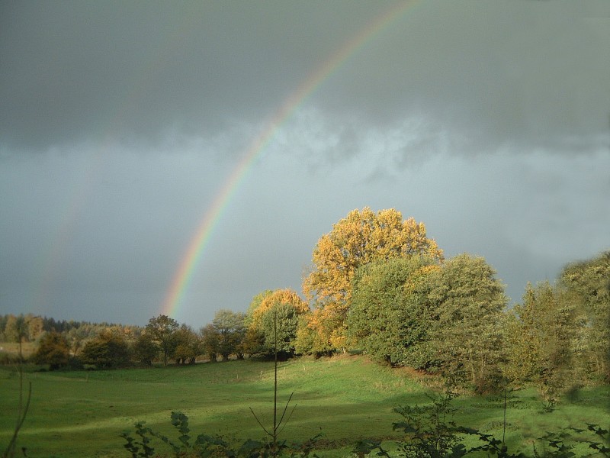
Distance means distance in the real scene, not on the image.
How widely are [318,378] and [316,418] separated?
22.2m

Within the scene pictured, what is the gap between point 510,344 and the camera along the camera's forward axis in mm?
34719

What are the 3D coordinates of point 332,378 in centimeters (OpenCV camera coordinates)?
(251, 1351, 4709)

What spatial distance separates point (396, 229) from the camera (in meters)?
54.2

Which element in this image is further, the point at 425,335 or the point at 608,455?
the point at 425,335

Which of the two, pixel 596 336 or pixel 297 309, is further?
pixel 297 309

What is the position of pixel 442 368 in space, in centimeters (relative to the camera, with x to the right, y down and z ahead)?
(1088, 1100, 4128)

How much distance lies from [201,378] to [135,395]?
2828 centimetres

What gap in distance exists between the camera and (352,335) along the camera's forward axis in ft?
161

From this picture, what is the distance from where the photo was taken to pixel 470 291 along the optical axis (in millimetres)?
40750

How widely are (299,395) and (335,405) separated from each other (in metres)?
7.32

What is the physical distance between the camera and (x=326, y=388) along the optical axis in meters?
44.3

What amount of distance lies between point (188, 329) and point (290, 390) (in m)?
26.4

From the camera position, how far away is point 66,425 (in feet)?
52.3

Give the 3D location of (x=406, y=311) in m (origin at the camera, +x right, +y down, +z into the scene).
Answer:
(8.59, 6.92, 44.09)

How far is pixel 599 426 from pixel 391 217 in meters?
50.0

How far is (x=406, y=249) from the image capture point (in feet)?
177

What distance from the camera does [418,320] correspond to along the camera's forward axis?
43.9 m

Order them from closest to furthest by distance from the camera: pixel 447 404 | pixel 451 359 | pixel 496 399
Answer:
1. pixel 496 399
2. pixel 447 404
3. pixel 451 359

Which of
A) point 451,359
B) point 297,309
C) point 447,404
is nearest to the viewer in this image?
point 447,404

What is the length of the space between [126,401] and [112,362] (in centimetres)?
2045

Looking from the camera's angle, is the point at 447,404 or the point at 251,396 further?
the point at 251,396

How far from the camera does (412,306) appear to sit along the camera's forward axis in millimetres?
43594
